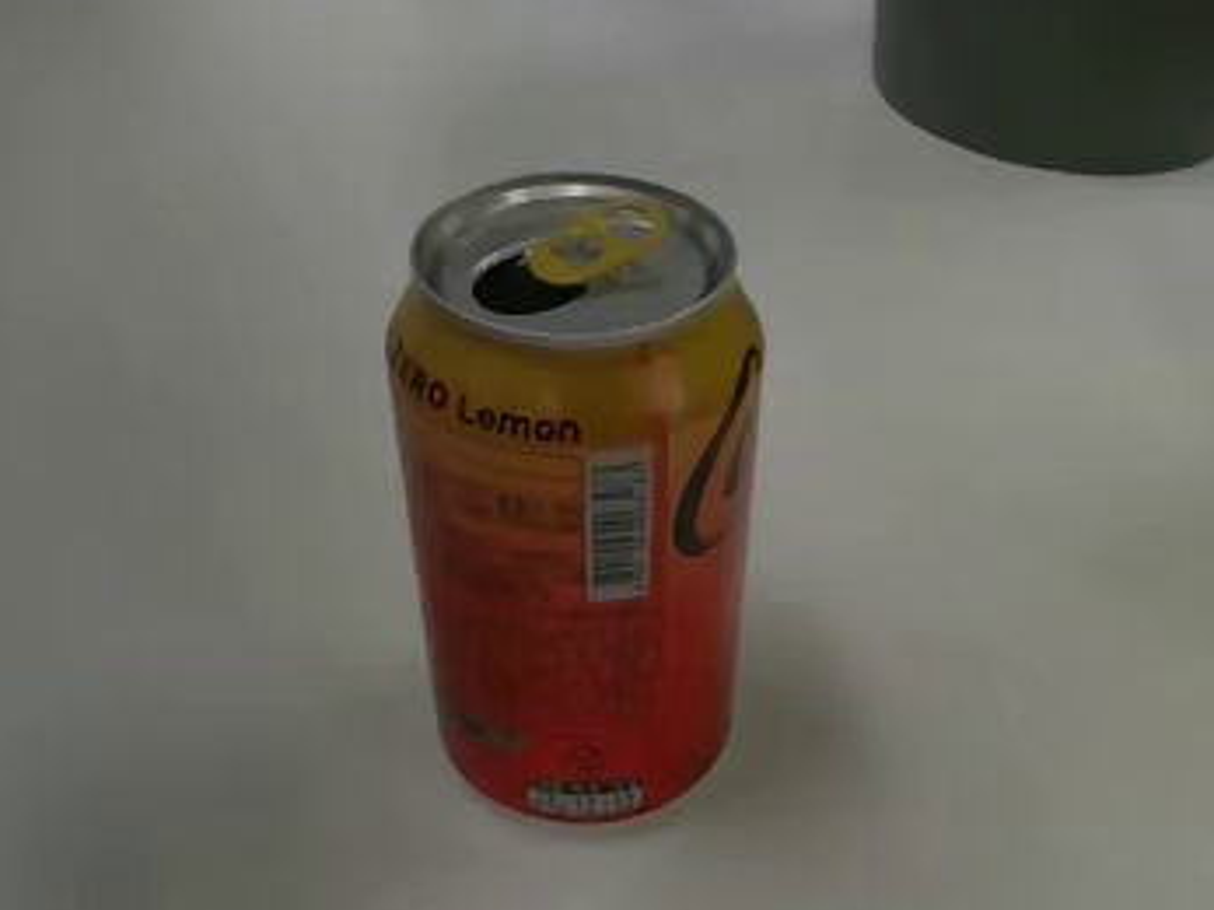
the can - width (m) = 0.061
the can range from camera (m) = 0.227
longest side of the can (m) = 0.127
